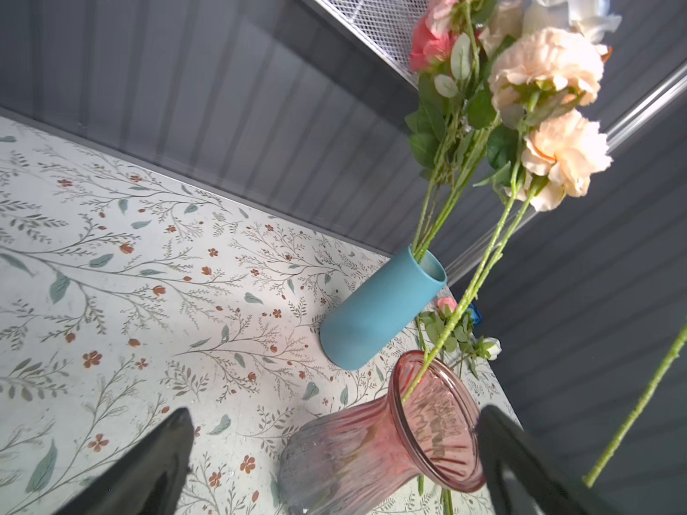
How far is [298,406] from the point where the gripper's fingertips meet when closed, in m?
0.340

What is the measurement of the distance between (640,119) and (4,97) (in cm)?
119.2

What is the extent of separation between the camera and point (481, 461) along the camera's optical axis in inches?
3.70

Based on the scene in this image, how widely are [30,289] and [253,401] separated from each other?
0.890 ft

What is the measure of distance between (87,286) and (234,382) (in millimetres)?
206

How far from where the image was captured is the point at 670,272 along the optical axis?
584mm

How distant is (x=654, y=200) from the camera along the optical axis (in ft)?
2.051

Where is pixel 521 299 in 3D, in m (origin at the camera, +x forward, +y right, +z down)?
(0.788, 0.473, 0.106)

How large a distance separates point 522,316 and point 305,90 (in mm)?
735

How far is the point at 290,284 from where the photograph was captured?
0.531m

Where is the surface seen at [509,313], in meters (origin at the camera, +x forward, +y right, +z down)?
(0.805, 0.451, 0.144)

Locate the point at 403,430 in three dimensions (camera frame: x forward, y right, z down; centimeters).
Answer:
(20.3, 4.1, 11.3)

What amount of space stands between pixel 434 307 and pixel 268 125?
0.581 m

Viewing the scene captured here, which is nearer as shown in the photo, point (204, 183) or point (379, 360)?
point (379, 360)

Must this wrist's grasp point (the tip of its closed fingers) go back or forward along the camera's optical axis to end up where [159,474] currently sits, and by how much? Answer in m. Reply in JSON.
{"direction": "back", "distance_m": 0.020}

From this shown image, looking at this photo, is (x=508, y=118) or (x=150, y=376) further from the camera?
(x=150, y=376)

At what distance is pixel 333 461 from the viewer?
27.5cm

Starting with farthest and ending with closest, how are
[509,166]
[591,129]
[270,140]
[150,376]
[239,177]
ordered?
[239,177]
[270,140]
[150,376]
[509,166]
[591,129]

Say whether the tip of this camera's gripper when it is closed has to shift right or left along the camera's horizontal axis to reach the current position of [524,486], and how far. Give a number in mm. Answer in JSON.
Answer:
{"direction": "right", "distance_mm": 49}

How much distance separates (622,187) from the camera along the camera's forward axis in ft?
2.203

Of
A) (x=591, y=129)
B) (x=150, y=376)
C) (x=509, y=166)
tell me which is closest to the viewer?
(x=591, y=129)

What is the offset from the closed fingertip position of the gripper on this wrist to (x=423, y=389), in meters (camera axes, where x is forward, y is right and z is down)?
(0.176, 0.076, 0.065)

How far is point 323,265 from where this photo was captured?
625 mm

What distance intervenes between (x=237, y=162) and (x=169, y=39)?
0.669 ft

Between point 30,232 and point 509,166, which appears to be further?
point 30,232

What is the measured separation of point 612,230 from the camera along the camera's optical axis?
667mm

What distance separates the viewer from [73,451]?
0.249 m
